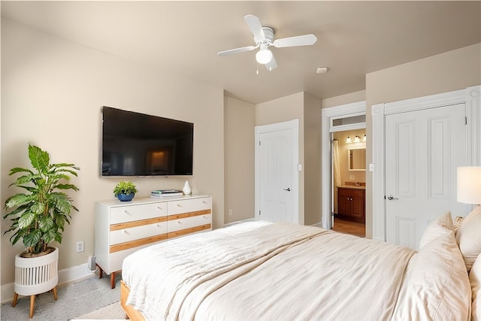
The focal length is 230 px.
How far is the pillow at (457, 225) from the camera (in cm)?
207.0
